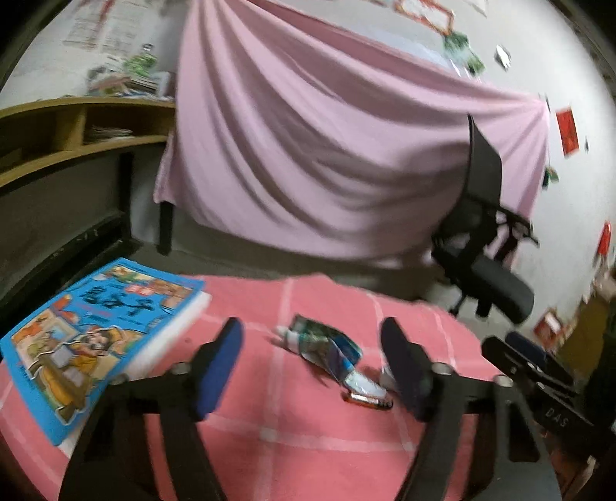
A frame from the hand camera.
Operator: Distance to the surface at (x=184, y=329) exceeds distance to the surface at (x=256, y=416) by how much (centimeters)?
Robot: That's about 4.6 centimeters.
Operator: Distance to the surface at (x=492, y=190) exceeds distance to the surface at (x=154, y=298) by how much (centimeters)?
Robot: That's about 57.3 centimeters.
Operator: More than 40 centimeters between the camera and the surface at (x=148, y=155)?
Robot: Yes.
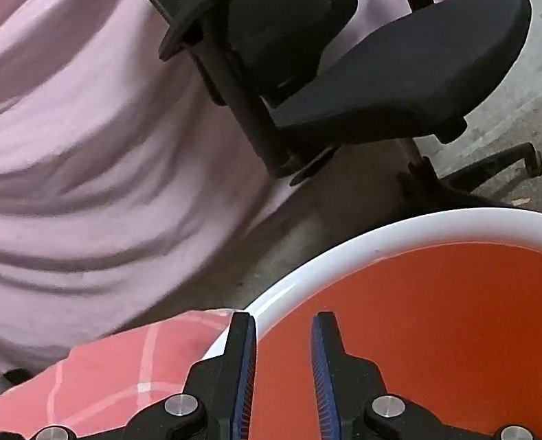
Operator: Distance to the surface at (x=372, y=163) exceeds distance to the surface at (x=442, y=320) by how much (centimeters)?
Robot: That's about 86.4 centimeters.
Operator: Distance to the surface at (x=50, y=173) exceeds distance to the surface at (x=100, y=350) by how much (centimeters)?
Robot: That's about 57.2 centimeters.
Operator: More than 3.6 centimeters between the camera and the surface at (x=332, y=432)?
Robot: Yes.
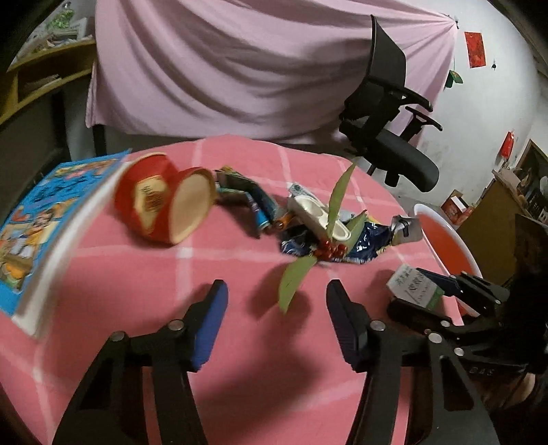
Operator: Distance to the surface at (x=381, y=222) exceeds distance to the surface at (x=293, y=292) by how much (centimeters)?
Robot: That's about 12.6 centimeters.
Operator: Distance to the surface at (x=309, y=219) exceeds distance to the surface at (x=318, y=364) by how much (centimeters)?
Robot: That's about 6.2 centimeters.
Operator: More than 28 centimeters between the camera and the surface at (x=250, y=331)?
Robot: No.
